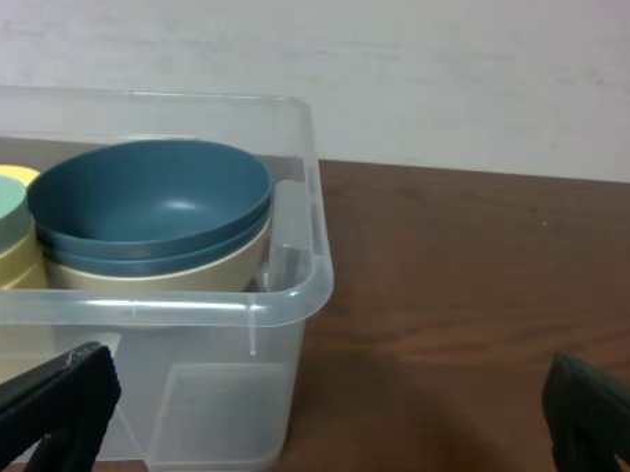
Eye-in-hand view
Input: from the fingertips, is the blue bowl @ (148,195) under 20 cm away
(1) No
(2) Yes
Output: (1) No
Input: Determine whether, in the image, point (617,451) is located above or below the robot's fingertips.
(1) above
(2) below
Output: (2) below
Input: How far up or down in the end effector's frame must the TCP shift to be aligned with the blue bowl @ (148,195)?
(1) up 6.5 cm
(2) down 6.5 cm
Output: (2) down 6.5 cm
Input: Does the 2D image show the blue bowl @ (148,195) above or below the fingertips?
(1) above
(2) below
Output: (1) above
